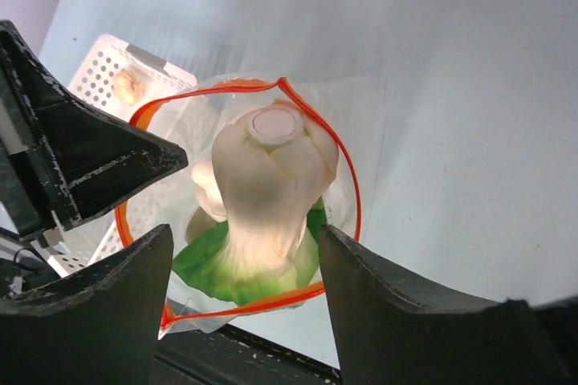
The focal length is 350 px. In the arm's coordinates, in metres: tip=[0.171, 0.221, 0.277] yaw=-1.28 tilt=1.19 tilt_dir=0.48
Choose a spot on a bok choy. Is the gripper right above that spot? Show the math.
Bok choy: pixel (264, 193)
Where the gripper would land: (283, 245)
Offset right in the image: about -0.001 m
Offset up in the image: about 0.023 m
Image right, in the arm's axes = (cos(yaw), sin(yaw)) = (cos(-1.28), sin(-1.28)) = (0.287, -0.958)
Image up, in the arm's axes = (-sin(yaw), cos(yaw)) = (0.958, 0.287)
Move = offset right * image right + offset up * image up = -0.001 * (0.287, -0.958) + 0.023 * (0.958, 0.287) = (0.022, 0.008) m
Target = tip + move = (0.171, 0.221) + (0.022, 0.008) = (0.193, 0.229) m
Length of the move = sqrt(0.022^2 + 0.008^2) = 0.023 m
Lined up (within 0.02 m)? 0.023 >= 0.02, so no
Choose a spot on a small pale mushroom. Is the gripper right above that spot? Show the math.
Small pale mushroom: pixel (129, 83)
Where the gripper would land: (283, 245)
Offset right in the image: about -0.289 m
Offset up in the image: about 0.270 m
Image right, in the arm's axes = (cos(yaw), sin(yaw)) = (cos(-1.28), sin(-1.28)) = (0.287, -0.958)
Image up, in the arm's axes = (-sin(yaw), cos(yaw)) = (0.958, 0.287)
Move = offset right * image right + offset up * image up = -0.289 * (0.287, -0.958) + 0.270 * (0.958, 0.287) = (0.176, 0.354) m
Target = tip + move = (0.171, 0.221) + (0.176, 0.354) = (0.347, 0.575) m
Length of the move = sqrt(0.176^2 + 0.354^2) = 0.395 m
Lined up (within 0.02 m)? 0.395 >= 0.02, so no
